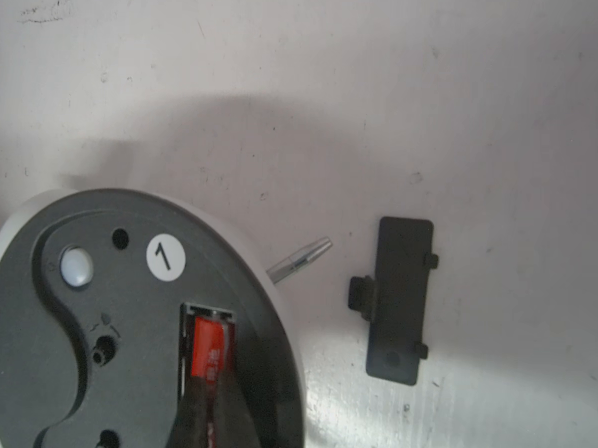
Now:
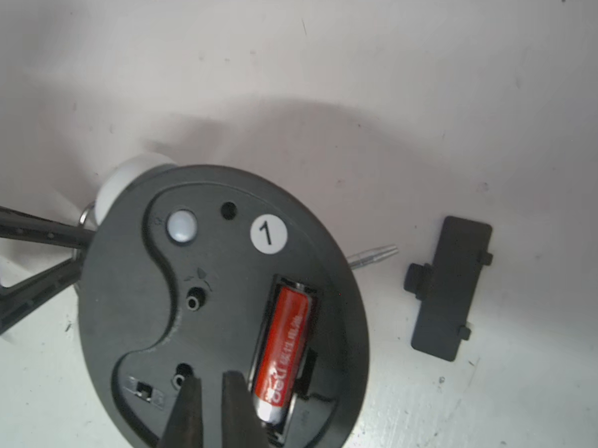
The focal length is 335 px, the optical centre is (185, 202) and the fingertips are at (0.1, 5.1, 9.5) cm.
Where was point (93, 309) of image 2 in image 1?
[0, 383]
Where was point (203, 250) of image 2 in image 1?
[103, 291]
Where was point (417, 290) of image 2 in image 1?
[362, 308]
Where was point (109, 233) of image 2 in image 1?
[1, 292]
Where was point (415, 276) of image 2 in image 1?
[358, 292]
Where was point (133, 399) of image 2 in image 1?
out of view
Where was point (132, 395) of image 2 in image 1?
out of view
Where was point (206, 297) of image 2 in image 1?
[116, 346]
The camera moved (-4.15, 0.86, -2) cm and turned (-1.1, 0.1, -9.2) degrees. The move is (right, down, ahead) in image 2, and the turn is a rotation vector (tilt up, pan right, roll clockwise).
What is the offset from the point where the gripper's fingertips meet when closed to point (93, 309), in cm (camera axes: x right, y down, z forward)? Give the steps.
Match in image 1: (0, 383)
Lens distortion: small
With the camera's turn undone = (0, 383) rotated by (1.1, -0.1, 9.2) degrees = (-25, 343)
Disparity in x = -25 − 93 = -118 px
Pixels from centre = -25 − 185 = -210 px
Depth = (focal length × move right − pixels from centre × move ahead) / disparity = (335 × (-4.15) − (-210) × (-2)) / (-118) = (-1390.25 − 420) / (-118) = -1810.25 / (-118) = 15.3 cm
Right of the camera ≈ -4.3 cm
Down from the camera ≈ 4.6 cm
From the fingertips = (right, down, depth) − fingertips = (-4.3, 4.6, 15.3) − (0.1, 5.1, 9.5) = (-4.4, -0.5, 5.8) cm
Between the fingers? no
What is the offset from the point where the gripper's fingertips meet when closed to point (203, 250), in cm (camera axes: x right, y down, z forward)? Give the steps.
Match in image 1: (103, 291)
Lens distortion: small
With the camera's turn undone = (103, 291) rotated by (1.1, -0.1, 9.2) degrees = (90, 270)
Disparity in x = 90 − 203 = -113 px
Pixels from centre = 90 − 185 = -95 px
Depth = (focal length × move right − pixels from centre × move ahead) / disparity = (335 × (-4.15) − (-95) × (-2)) / (-113) = (-1390.25 − 190) / (-113) = -1580.25 / (-113) = 14.0 cm
Right of the camera = (x − centre x) × depth / focal length = (203 − 185) × 14.0 / 335 = 0.8 cm
Down from the camera = (y − centre y) × depth / focal length = (250 − 202) × 14.0 / 335 = 2.0 cm
From the fingertips = (right, down, depth) − fingertips = (0.8, 2.0, 14.0) − (0.1, 5.1, 9.5) = (0.7, -3.1, 4.5) cm
Between the fingers? no
